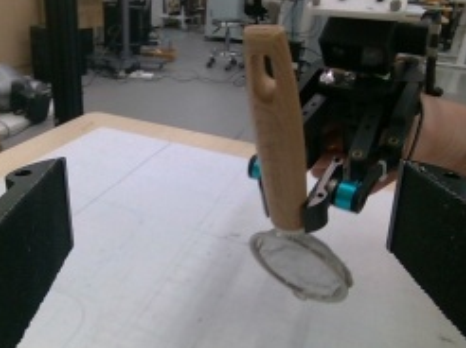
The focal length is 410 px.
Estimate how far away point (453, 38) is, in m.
4.889
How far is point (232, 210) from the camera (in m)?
0.467
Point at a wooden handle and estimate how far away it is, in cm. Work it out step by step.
Pixel: (271, 89)
Edges: (255, 130), (302, 123)
Size in pixels = √((302 - 255)² + (130 - 123)²) = 48 px
True size ≈ 2.0 cm
Depth = focal length × true size / size in pixels = 410 × 2.0 / 48 = 17.1 cm
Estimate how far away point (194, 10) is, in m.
5.319
